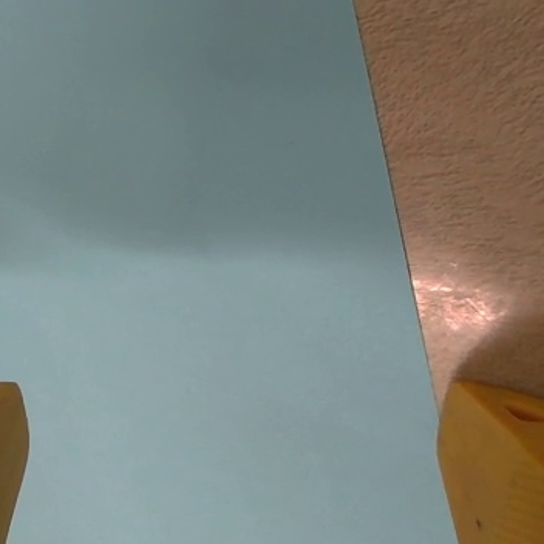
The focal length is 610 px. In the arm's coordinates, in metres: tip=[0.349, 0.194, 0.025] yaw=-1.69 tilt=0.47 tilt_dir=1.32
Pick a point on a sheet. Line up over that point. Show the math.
Sheet: at (125, 164)
Going straight down, the gripper lands at: (272, 357)
Error right in the image: about -0.028 m
Error up in the image: about 0.032 m
Image right, in the arm's axes = (cos(yaw), sin(yaw)) = (cos(-1.69), sin(-1.69)) = (-0.119, -0.993)
Image up, in the arm's axes = (-sin(yaw), cos(yaw)) = (0.993, -0.119)
Move = error right * image right + error up * image up = -0.028 * (-0.119, -0.993) + 0.032 * (0.993, -0.119) = (0.035, 0.024) m
New position = tip + move = (0.349, 0.194) + (0.035, 0.024) = (0.384, 0.218) m
Distance to move = sqrt(0.035^2 + 0.024^2) = 0.042 m
Lined up to begin with (within 0.02 m)? 0.042 >= 0.02, so no
